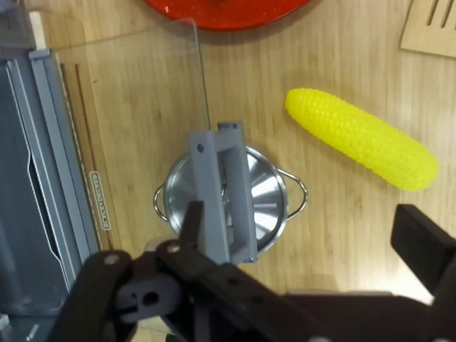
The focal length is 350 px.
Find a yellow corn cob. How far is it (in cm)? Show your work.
Position in the image: (348, 128)
Opposite edges: (290, 91), (432, 179)
Apparent size = √((432 - 290)² + (179 - 91)²) = 167 px
Physical size ≈ 15.0 cm
Distance = focal length × physical size / apparent size = 350 × 15.0 / 167 = 31.4 cm
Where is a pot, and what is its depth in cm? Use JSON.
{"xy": [272, 215], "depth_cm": 32.8}
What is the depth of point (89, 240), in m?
0.379
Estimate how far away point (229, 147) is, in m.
0.289
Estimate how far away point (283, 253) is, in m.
0.404
